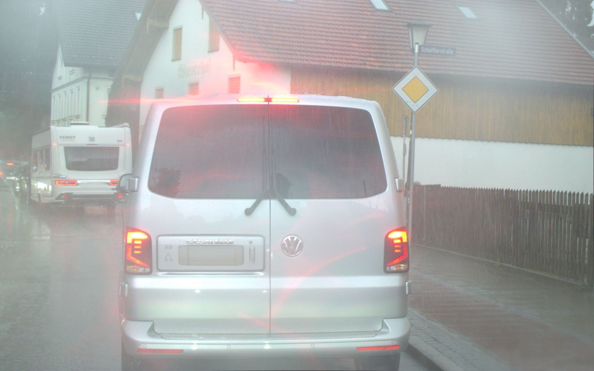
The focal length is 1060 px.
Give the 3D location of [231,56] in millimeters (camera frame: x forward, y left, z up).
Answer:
(37778, 2273, 4432)

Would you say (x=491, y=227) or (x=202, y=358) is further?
(x=491, y=227)

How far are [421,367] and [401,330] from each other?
9.6 inches

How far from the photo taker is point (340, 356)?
6.30 meters

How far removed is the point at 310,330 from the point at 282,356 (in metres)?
0.23

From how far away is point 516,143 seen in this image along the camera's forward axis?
3807 cm

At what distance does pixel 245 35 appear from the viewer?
35028 mm

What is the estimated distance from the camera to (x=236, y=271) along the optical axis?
6.31m

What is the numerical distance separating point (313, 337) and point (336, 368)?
0.75 ft

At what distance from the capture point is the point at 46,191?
3289cm

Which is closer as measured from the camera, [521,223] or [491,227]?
[521,223]

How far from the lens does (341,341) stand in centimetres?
624

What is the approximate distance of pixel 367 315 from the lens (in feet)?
20.8

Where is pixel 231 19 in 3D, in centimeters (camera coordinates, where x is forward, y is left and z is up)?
(3598, 216, 549)

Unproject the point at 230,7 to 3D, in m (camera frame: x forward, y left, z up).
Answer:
(36.74, 2.24, 5.99)

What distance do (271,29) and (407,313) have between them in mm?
30387

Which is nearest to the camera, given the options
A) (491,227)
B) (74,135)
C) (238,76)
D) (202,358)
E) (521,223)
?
(202,358)

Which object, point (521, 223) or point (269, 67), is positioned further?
point (269, 67)

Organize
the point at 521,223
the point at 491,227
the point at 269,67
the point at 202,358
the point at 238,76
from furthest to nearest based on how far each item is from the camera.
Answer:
the point at 238,76, the point at 269,67, the point at 491,227, the point at 521,223, the point at 202,358

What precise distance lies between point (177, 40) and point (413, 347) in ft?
124

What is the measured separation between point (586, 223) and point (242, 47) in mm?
23346

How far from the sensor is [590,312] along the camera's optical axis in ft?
33.2

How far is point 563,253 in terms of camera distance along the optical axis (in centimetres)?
1243
